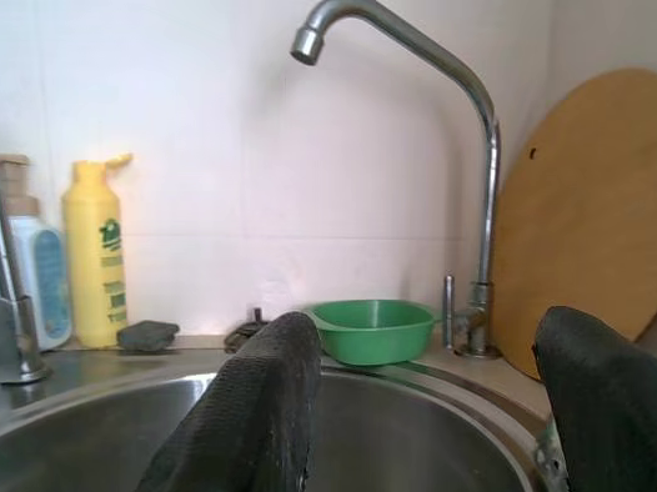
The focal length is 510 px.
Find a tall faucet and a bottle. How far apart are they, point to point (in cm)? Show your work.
Tall faucet: at (474, 319), depth ≈ 52.8 cm
Bottle: at (93, 230), depth ≈ 50.3 cm
Offset in the image plane ≈ 39.5 cm
Depth offset = 52.8 - 50.3 = 2.5 cm
Distance = sqrt(offset in the image plane^2 + depth offset^2) = sqrt(39.5^2 + 2.5^2) = 39.6 cm
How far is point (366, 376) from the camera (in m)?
0.491
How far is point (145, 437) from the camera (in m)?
0.444
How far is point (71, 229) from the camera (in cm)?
50.4
